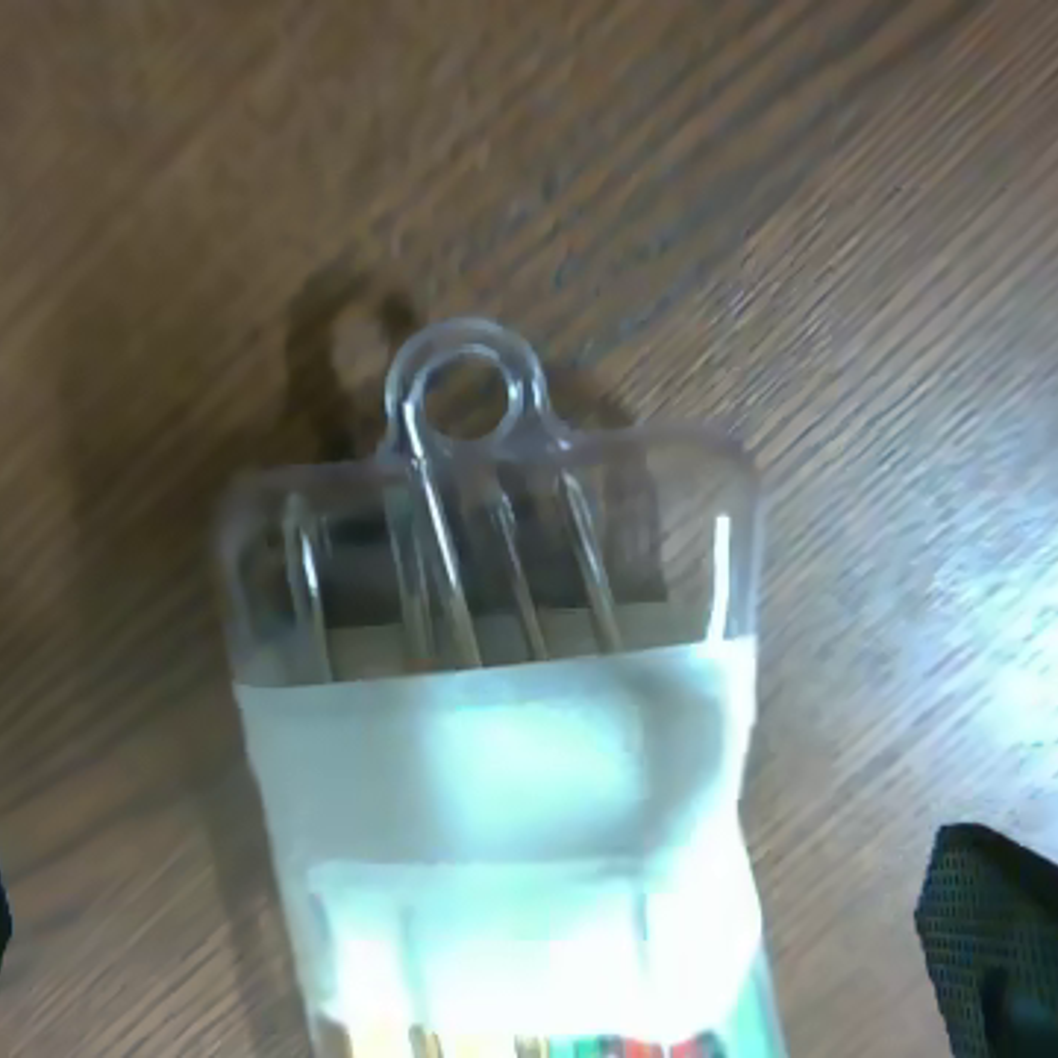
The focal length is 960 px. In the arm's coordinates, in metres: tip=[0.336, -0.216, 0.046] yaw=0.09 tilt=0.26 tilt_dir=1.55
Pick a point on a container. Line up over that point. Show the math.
Container: at (492, 586)
Going straight down, the gripper lands at: (441, 779)
Offset right in the picture ≈ 0.009 m
Offset up in the picture ≈ 0.017 m
Picture right, in the arm's axes = (cos(yaw), sin(yaw)) = (cos(0.09), sin(0.09)) = (0.996, 0.090)
Picture up, in the arm's axes = (-sin(yaw), cos(yaw)) = (-0.090, 0.996)
Move = offset right × picture right + offset up × picture up = 0.009 × (0.996, 0.090) + 0.017 × (-0.090, 0.996) = (0.007, 0.018) m
New position = tip + move = (0.336, -0.216) + (0.007, 0.018) = (0.343, -0.198) m
Length of the move = √(0.007² + 0.018²) = 0.019 m
Lined up before moving (within 0.02 m)? 0.019 < 0.02, so yes
